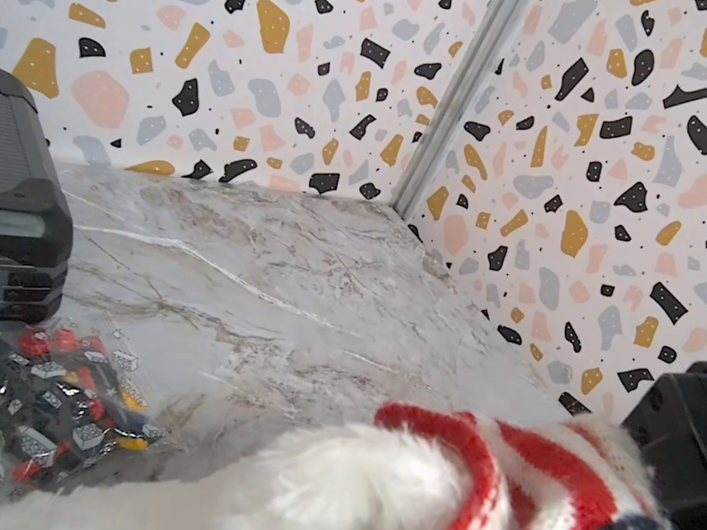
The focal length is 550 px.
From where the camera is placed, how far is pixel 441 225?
0.956 m

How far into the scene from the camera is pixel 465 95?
0.908 meters

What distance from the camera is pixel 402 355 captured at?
2.061ft

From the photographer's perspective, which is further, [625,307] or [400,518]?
[625,307]

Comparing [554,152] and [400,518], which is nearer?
[400,518]

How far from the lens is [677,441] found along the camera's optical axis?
15.1 cm

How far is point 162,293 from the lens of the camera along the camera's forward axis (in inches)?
21.11

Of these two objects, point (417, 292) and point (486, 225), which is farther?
point (486, 225)

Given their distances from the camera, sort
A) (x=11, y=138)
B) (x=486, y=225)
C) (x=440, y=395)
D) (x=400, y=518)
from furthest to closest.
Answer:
(x=486, y=225)
(x=440, y=395)
(x=11, y=138)
(x=400, y=518)

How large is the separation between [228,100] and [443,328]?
38.0cm

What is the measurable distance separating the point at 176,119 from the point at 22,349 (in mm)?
387

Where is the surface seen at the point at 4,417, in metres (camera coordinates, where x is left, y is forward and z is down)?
(0.205, 0.344, 0.086)

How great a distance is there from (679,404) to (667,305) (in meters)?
0.628

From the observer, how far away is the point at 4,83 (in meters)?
0.496

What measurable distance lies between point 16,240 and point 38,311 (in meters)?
0.060

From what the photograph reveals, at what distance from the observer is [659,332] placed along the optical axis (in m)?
0.705

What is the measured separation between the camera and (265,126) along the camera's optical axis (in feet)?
2.546

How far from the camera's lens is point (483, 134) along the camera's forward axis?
907 millimetres

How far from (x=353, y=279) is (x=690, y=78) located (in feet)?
1.627

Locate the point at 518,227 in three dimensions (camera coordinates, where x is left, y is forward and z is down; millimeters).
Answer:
(-261, 857, -52)

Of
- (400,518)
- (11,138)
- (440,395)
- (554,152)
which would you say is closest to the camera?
(400,518)

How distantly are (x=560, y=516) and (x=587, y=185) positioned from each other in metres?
0.771

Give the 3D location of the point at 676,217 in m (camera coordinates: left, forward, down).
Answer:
(-0.426, 0.701, -0.057)
